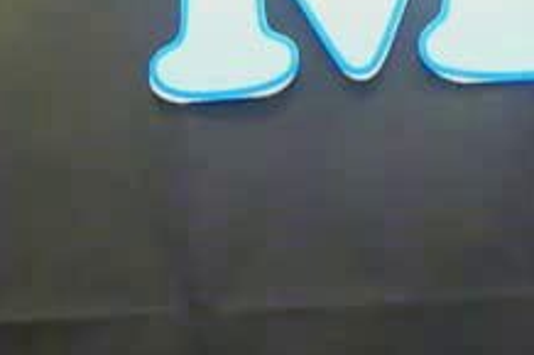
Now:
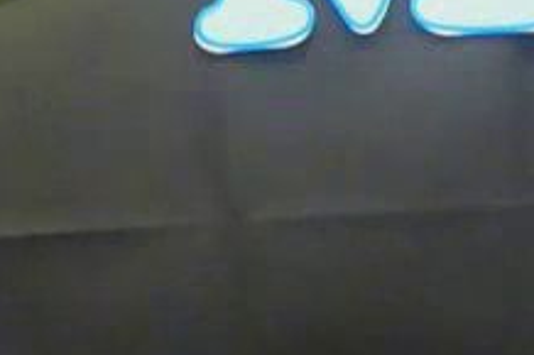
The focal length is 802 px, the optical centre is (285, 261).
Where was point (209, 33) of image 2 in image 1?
[168, 77]
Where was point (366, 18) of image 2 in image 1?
[363, 60]
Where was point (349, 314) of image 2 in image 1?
out of view
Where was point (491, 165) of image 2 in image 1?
[513, 237]
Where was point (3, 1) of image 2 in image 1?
out of view
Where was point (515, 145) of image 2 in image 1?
out of view
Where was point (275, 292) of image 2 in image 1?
out of view
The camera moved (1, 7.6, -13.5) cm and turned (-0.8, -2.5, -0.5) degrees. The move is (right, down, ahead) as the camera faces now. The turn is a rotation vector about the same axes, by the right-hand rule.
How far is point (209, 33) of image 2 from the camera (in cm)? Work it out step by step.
In image 1: (168, 77)
Lens distortion: too large to triangulate
Depth ~ 72.1 cm
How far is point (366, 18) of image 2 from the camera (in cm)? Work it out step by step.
In image 1: (363, 60)
Lens distortion: too large to triangulate
Depth ~ 70.9 cm
